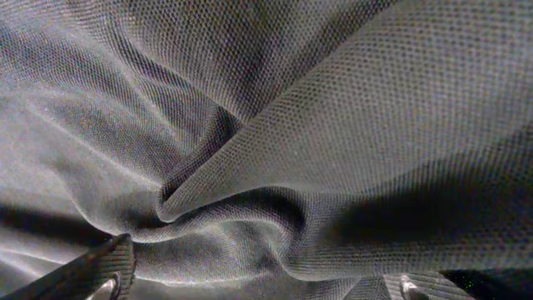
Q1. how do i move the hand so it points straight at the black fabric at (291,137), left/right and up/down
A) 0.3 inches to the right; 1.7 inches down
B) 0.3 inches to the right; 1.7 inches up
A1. B

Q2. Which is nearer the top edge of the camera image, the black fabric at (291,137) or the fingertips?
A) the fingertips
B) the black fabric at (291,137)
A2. B

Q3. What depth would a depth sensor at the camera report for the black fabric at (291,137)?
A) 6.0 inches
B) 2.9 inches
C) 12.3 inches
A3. B

